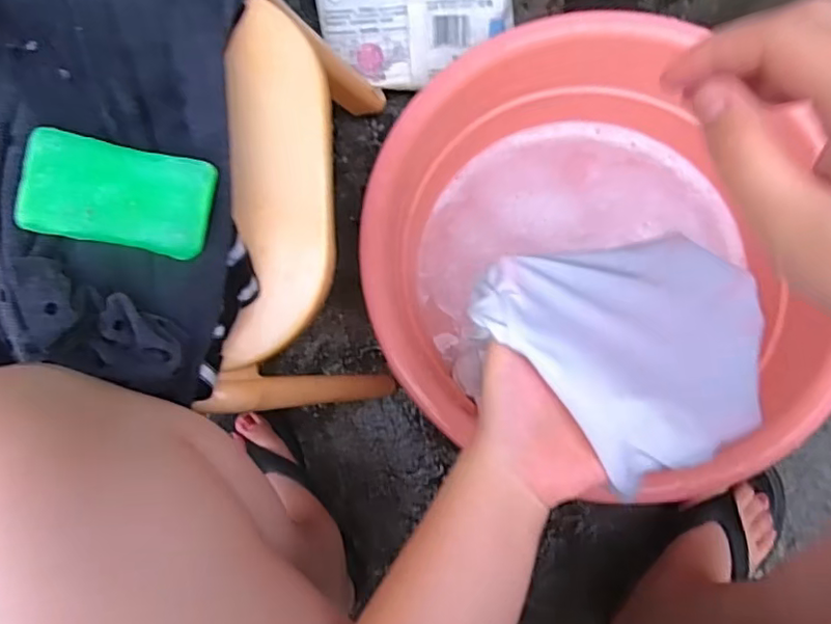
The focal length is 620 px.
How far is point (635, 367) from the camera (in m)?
0.32
